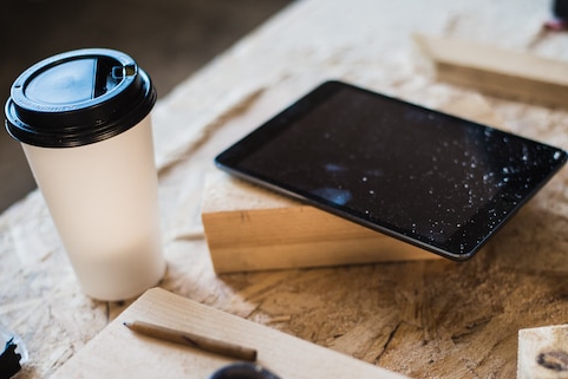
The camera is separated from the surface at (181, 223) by 86.4 cm.
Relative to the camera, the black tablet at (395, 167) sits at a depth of 80.2 cm.
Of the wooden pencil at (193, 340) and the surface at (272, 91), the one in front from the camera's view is the wooden pencil at (193, 340).
